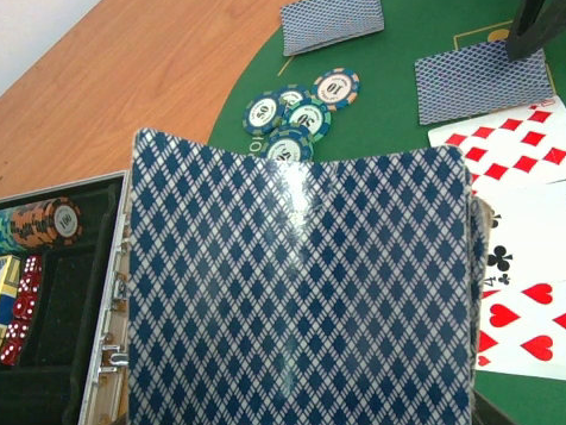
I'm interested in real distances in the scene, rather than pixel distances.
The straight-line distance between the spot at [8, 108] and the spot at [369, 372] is 61 centimetres.
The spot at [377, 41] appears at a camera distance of 38 centimetres.
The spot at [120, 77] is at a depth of 50 centimetres.
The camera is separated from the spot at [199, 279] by 7 centimetres.
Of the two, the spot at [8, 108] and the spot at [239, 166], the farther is the spot at [8, 108].
